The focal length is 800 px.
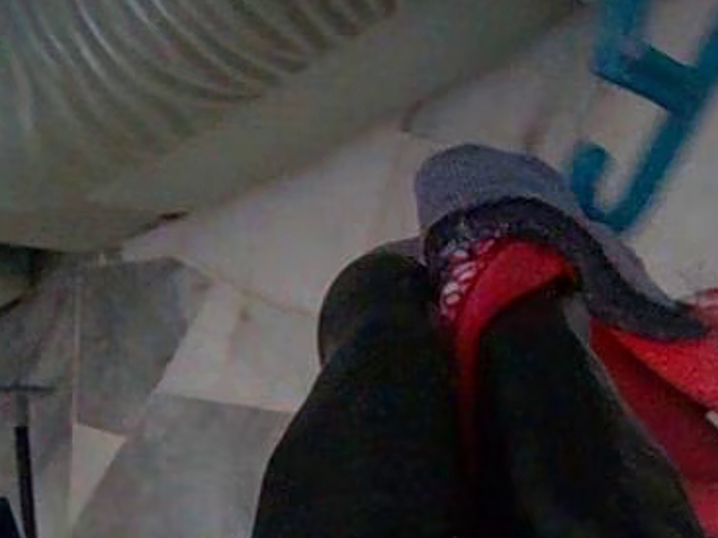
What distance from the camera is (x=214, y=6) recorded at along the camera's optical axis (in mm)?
452

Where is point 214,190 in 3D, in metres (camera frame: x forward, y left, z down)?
(0.697, 0.127, -0.069)

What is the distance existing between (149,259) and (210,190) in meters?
0.250

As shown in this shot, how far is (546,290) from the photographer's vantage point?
2.89 inches

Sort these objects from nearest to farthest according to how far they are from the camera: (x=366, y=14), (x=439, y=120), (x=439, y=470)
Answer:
(x=439, y=470)
(x=366, y=14)
(x=439, y=120)

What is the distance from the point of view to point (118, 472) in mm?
880

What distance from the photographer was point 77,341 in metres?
0.940

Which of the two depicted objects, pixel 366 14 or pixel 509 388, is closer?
pixel 509 388

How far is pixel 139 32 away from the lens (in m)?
0.466

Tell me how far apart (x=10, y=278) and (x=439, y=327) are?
35.10 inches

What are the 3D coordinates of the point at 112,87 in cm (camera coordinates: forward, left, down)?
(49.4, 15.4, -11.4)

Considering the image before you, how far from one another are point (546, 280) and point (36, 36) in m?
0.484

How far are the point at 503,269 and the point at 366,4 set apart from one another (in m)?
0.427

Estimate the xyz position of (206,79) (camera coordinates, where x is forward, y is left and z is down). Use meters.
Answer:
(0.493, 0.095, -0.119)

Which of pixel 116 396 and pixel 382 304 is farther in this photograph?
pixel 116 396

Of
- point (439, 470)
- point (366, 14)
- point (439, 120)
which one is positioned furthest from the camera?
point (439, 120)

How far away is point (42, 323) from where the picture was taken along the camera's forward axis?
972 mm

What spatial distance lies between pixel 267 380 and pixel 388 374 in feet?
2.505

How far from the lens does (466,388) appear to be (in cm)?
7.0

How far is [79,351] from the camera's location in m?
0.936

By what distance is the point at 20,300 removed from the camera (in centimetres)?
98.9

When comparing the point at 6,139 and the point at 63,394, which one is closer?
the point at 6,139

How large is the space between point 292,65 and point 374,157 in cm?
30.4
